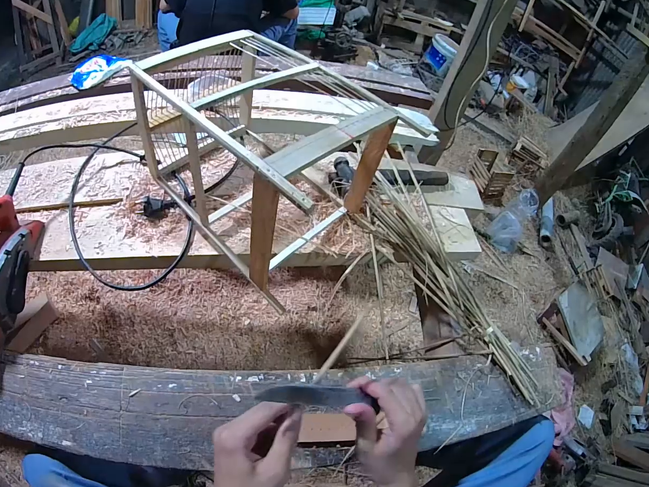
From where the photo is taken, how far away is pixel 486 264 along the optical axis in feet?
4.514

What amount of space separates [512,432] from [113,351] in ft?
2.989

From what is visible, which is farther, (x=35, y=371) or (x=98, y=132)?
(x=98, y=132)

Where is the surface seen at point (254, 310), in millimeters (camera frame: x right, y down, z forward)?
(-190, 183, 872)

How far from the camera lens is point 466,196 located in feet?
2.315

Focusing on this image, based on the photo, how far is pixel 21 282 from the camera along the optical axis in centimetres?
33.0

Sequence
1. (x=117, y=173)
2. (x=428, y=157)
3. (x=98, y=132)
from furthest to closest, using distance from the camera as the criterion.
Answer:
(x=428, y=157), (x=98, y=132), (x=117, y=173)

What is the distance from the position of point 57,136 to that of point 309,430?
805mm

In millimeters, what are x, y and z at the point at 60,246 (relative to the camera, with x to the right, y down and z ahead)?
(-442, -4, 421)

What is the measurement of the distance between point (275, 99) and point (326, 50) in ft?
5.301

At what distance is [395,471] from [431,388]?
0.173 meters

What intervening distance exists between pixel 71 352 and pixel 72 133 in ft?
1.811

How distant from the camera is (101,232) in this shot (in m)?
0.455

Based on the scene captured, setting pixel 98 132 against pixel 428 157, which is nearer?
pixel 98 132

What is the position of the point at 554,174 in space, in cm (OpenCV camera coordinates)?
(127.6, -40.3, 146.2)

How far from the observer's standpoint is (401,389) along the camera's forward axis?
1.023ft

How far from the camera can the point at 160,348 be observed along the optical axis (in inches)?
28.50

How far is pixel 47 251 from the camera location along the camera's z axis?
0.409 metres

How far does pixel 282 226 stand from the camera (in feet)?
1.744

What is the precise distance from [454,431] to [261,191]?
41.2 centimetres

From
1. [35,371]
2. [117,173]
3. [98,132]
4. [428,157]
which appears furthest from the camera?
[428,157]

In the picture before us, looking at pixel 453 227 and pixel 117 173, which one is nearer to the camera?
pixel 117 173

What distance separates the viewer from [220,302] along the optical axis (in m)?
0.851
